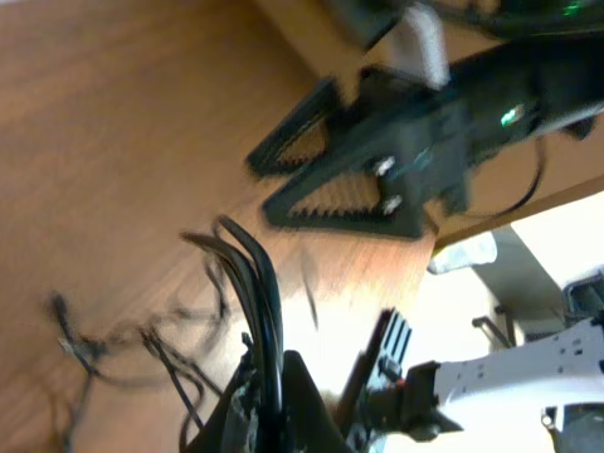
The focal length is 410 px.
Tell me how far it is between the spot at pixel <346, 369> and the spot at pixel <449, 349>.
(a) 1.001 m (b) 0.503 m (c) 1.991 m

(c) 1.991 m

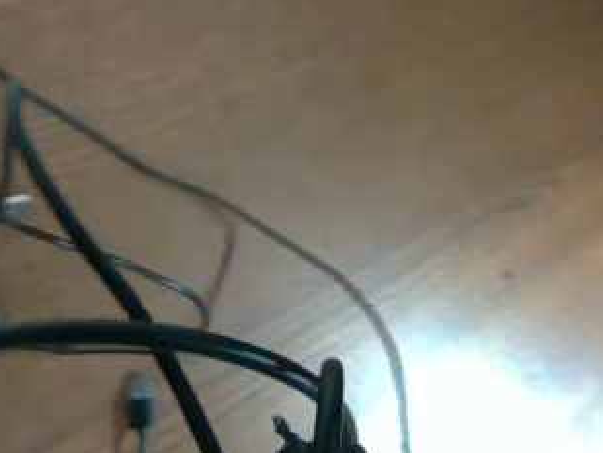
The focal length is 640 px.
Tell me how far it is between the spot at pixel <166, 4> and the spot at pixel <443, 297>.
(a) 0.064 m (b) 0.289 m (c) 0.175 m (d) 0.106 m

(b) 0.289 m

